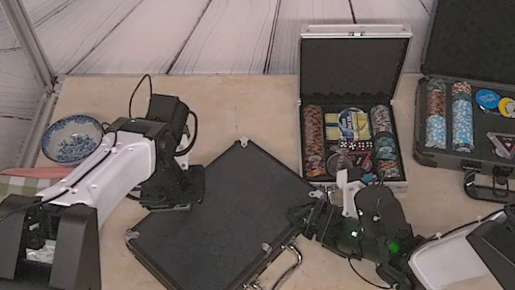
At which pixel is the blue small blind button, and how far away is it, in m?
(488, 99), 1.109 m
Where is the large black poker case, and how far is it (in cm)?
(506, 88), 112.6 cm
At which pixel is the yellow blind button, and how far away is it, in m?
(507, 107), 1.103 m
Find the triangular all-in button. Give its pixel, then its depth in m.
(506, 145), 1.049 m
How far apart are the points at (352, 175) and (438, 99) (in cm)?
31.1
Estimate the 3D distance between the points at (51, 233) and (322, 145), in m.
0.62
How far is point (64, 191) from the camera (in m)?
0.54
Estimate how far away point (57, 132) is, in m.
1.08
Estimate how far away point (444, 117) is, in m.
1.08
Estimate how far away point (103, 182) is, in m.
0.58
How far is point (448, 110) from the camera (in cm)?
109.5
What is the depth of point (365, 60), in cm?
102.2
